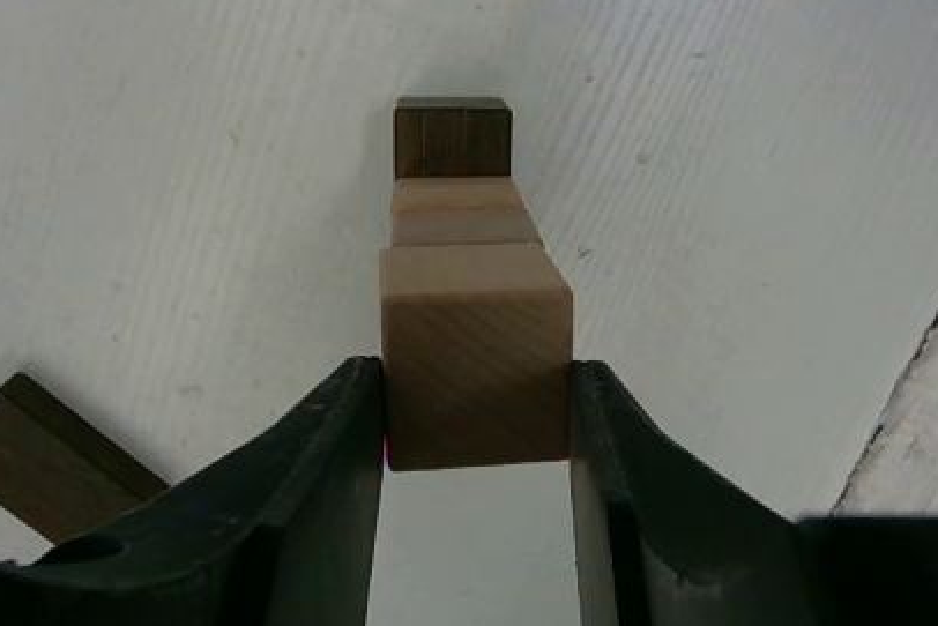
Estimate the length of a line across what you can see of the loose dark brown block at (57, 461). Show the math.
Actual span ≈ 3.4 cm
Edges: (17, 515), (87, 424)
Span in pixels = √((87 − 17)² + (515 − 424)²) = 115 px
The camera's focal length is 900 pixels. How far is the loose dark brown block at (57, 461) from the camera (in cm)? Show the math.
Depth = focal length × actual span / span in pixels = 900 × 3.4 / 115 = 26.6 cm
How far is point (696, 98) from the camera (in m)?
0.260
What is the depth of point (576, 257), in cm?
27.0
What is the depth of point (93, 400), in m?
0.268
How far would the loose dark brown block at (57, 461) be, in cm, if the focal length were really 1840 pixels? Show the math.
Depth = focal length × actual span / span in pixels = 1840 × 3.4 / 115 = 54.4 cm
